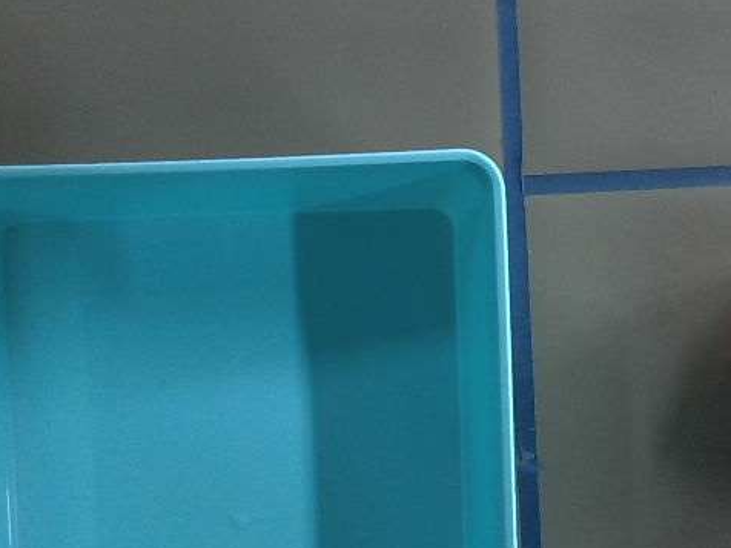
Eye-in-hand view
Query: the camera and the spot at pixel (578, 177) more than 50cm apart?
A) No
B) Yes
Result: A) No
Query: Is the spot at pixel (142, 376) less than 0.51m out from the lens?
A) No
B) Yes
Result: B) Yes
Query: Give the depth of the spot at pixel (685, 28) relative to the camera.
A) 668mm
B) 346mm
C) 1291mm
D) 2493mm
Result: B) 346mm
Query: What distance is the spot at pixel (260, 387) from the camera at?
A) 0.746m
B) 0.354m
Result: B) 0.354m
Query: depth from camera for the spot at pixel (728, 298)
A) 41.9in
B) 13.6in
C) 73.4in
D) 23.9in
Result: B) 13.6in
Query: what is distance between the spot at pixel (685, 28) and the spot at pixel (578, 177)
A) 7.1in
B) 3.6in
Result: B) 3.6in
